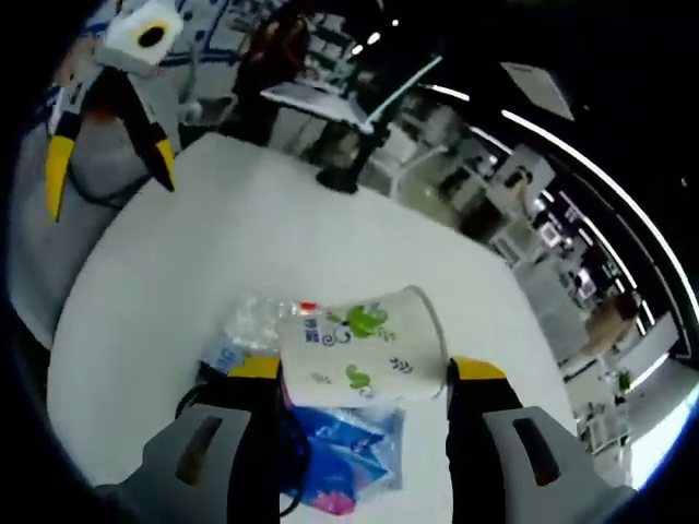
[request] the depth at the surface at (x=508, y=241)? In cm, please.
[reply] It's about 245.9 centimeters away.
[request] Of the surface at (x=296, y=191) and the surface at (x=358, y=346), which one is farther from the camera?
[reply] The surface at (x=296, y=191) is further away.
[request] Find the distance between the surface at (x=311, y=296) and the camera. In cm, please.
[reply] Depth: 28.7 centimeters.
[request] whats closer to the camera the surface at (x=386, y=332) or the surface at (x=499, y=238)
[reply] Going with the surface at (x=386, y=332).
